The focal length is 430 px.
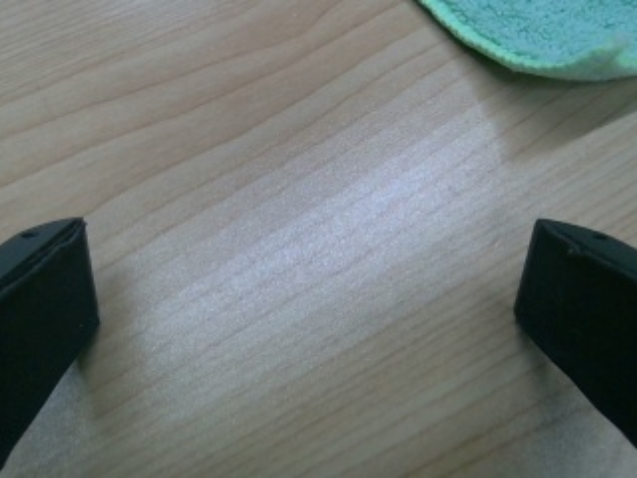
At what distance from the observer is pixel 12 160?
0.10m

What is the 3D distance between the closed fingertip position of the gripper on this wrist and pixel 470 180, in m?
0.05

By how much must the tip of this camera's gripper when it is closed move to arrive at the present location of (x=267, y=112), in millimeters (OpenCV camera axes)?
(-9, -30, 10)

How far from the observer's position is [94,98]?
0.375 ft

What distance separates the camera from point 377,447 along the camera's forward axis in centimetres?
8.9

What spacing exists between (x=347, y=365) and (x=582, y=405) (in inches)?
1.98

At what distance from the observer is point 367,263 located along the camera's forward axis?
104 mm

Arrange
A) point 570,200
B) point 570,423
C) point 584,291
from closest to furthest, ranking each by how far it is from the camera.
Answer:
point 584,291 → point 570,423 → point 570,200

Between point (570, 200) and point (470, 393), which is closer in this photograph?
point (470, 393)

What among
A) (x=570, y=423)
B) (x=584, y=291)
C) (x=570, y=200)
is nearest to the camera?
(x=584, y=291)

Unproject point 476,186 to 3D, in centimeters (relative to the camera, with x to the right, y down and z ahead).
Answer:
(4.0, -1.4, 11.5)

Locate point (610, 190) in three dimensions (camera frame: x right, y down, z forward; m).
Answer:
(0.075, -0.013, 0.118)

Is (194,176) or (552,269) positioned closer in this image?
(552,269)

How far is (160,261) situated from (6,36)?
0.09 m

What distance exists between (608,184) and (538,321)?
0.181ft

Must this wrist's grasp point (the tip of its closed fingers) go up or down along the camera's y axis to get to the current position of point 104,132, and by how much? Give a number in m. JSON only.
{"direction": "up", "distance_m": 0.024}

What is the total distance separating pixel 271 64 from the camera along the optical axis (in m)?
0.12

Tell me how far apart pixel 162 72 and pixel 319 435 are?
0.10 metres

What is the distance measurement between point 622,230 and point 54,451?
0.458 feet

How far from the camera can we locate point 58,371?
0.07m

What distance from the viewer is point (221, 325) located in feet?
0.31

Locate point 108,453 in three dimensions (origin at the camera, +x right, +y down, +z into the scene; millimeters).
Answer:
(-43, 43, 83)

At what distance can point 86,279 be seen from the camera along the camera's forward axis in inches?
3.06

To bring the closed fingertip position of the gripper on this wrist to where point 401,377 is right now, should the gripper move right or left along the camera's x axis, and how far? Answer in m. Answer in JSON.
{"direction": "right", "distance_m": 0.023}

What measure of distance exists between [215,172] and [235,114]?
1.9cm

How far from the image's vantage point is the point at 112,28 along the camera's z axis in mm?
124

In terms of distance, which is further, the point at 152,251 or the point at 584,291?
the point at 152,251
